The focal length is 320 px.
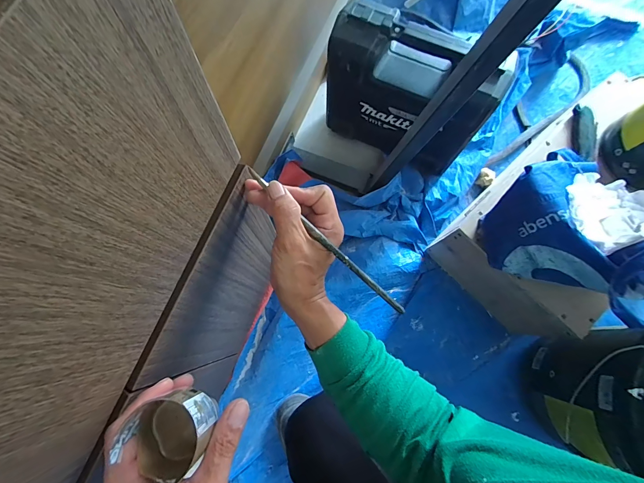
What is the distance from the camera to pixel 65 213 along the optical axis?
143 mm

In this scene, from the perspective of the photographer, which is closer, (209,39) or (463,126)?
(209,39)

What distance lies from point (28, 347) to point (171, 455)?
16.4 centimetres

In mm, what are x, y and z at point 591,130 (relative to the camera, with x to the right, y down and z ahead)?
(506, -208, 619)

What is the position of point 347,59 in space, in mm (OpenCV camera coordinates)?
(47, -338, 601)

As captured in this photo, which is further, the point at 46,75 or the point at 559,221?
the point at 559,221

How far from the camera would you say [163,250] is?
9.21 inches

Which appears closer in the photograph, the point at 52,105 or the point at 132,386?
the point at 52,105

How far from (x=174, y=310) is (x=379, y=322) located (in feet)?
1.784

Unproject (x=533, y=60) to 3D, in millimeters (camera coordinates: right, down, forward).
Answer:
(546, -468, 850)

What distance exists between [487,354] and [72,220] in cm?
81.6

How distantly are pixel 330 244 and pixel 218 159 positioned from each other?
0.128 metres

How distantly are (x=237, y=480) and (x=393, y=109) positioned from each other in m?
0.836

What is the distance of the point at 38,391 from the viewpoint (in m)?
0.165

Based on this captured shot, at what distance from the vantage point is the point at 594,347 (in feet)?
1.969

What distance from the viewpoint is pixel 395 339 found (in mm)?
735

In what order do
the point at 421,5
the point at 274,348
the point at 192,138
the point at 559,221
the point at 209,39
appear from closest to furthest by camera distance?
the point at 192,138 < the point at 209,39 < the point at 559,221 < the point at 274,348 < the point at 421,5

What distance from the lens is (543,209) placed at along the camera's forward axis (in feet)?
1.569

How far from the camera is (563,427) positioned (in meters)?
0.589

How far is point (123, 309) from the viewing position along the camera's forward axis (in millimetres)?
213

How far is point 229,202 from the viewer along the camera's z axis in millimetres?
320

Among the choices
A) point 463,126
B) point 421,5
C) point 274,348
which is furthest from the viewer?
point 421,5

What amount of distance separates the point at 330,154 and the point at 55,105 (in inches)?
30.54
